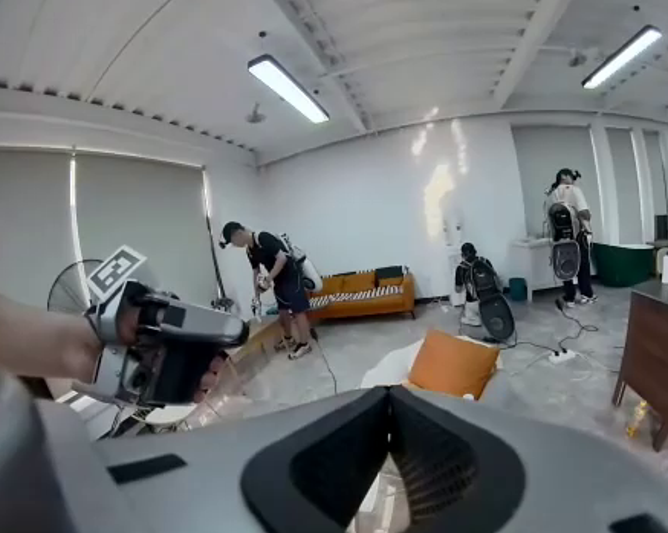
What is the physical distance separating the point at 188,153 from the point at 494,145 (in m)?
4.499

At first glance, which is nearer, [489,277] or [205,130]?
[489,277]

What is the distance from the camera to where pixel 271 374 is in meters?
2.430

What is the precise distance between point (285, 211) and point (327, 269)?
130.9 centimetres

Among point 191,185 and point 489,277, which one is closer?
point 489,277

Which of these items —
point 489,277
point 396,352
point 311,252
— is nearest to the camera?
point 396,352

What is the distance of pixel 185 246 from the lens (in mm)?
3056

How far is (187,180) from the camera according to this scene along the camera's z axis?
10.199 ft

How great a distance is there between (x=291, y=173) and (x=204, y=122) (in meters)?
1.673

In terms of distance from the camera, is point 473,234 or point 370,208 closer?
point 473,234

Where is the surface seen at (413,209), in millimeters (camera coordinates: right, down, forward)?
(1209, -896, 3373)

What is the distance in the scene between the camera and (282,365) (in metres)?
2.601

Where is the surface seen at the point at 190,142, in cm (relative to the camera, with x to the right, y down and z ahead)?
(-200.3, -165.3, 280.3)

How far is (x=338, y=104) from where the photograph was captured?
2.815 m

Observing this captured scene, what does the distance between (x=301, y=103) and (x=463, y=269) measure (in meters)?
2.541

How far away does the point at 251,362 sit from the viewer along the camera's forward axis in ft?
9.313

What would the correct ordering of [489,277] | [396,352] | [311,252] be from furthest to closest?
[311,252], [489,277], [396,352]

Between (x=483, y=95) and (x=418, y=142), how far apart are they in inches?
48.78

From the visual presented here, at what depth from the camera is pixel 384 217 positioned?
3.568 metres

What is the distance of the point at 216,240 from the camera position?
348.7 cm

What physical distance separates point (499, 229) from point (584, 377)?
2.499m

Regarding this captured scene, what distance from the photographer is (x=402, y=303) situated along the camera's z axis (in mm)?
2988

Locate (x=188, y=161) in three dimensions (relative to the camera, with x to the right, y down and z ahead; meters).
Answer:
(-2.148, -1.505, 3.052)
